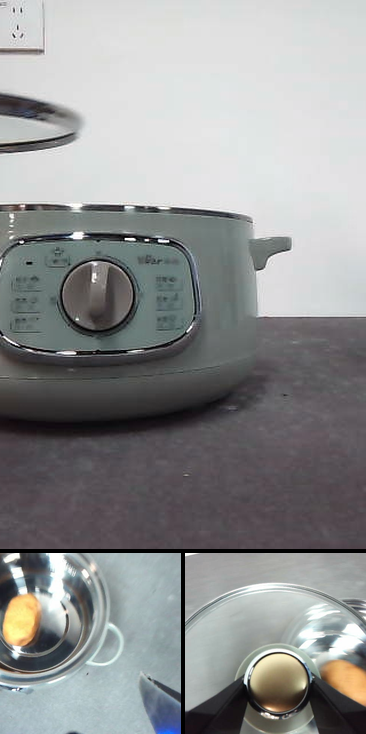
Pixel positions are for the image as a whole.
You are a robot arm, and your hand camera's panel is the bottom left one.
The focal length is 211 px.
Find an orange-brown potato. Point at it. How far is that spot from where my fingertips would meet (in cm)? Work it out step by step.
Where the fingertips would meet: pixel (70, 678), depth ≈ 13.4 cm
Orange-brown potato: pixel (22, 619), depth ≈ 32.8 cm
Forward = object depth − fingertip depth = 32.8 − 13.4 = 19.4 cm
Right of the fingertips ≈ -7.5 cm
Down from the fingertips ≈ -5.4 cm
Distance = √(forward² + right² + down²) = √(19.4² + (-7.5)² + (-5.4)²) = 21.5 cm
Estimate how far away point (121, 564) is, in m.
0.484
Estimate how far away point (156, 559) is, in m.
0.495
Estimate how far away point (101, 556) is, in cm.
48.3
